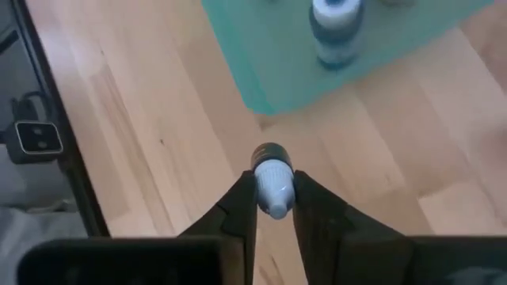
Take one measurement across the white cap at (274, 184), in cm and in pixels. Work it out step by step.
True size: about 2.3 cm
Edges: (272, 159), (277, 219)
Size in the image = sqrt((277 - 272)^2 + (219 - 159)^2) = 60 px
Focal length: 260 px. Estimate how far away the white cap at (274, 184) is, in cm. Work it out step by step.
Depth = focal length * true size / size in the image = 260 * 2.3 / 60 = 10.0 cm
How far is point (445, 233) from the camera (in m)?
0.21
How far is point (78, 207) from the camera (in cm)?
33.0
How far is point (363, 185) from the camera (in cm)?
22.9
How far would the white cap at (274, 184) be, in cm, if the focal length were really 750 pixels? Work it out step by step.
Depth = focal length * true size / size in the image = 750 * 2.3 / 60 = 28.7 cm
